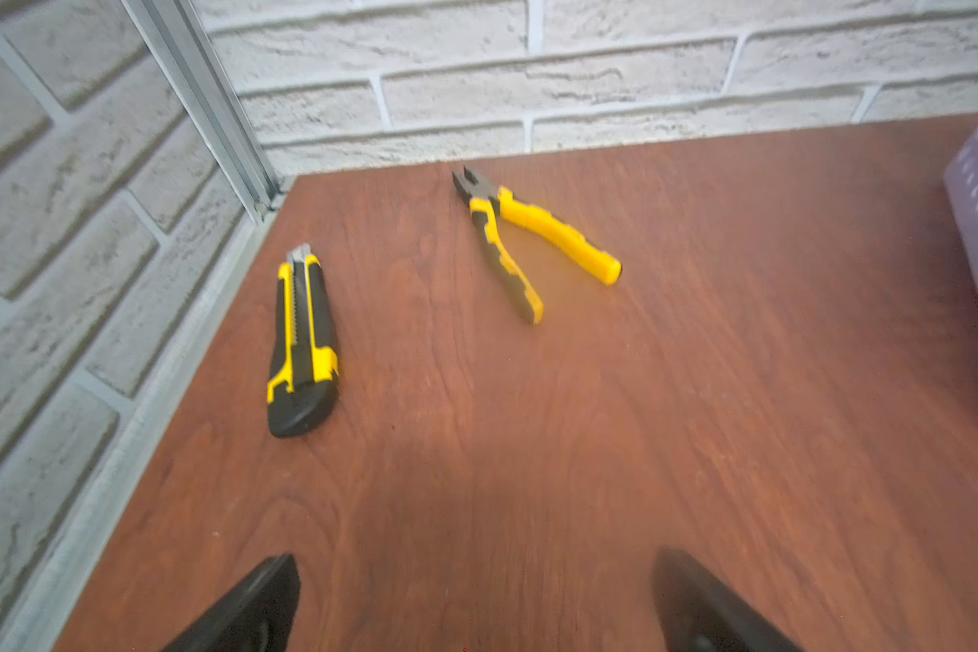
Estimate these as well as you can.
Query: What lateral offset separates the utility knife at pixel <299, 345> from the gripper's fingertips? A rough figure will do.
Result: Around 4 in left.
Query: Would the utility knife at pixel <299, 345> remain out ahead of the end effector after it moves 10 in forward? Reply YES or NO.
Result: NO
